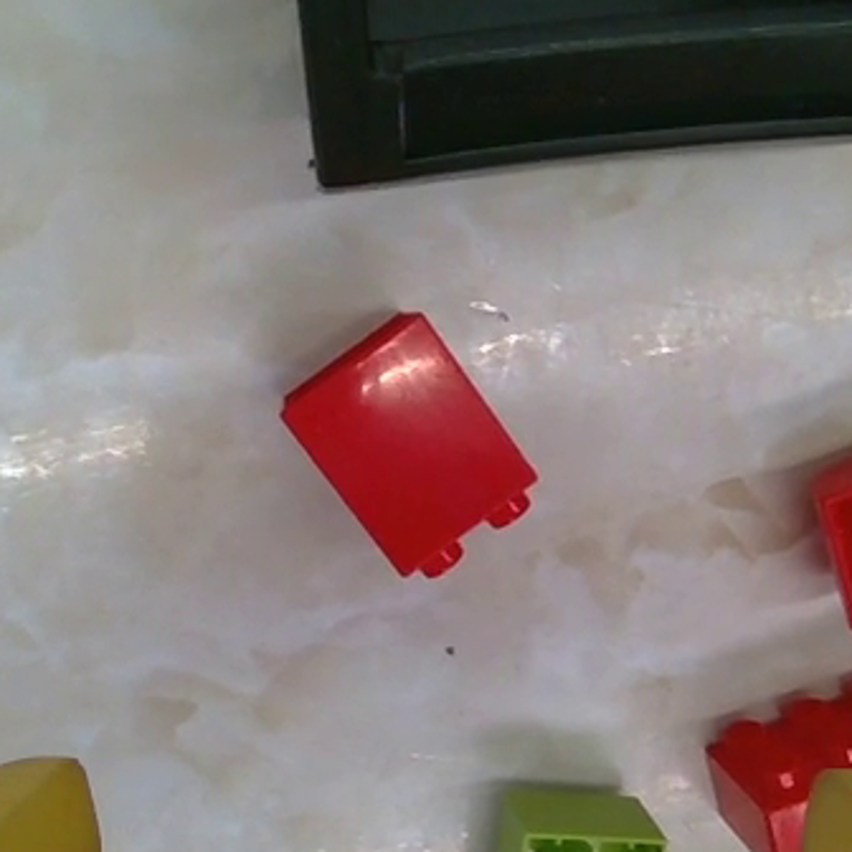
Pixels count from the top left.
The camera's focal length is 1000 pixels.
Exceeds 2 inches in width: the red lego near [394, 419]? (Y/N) N
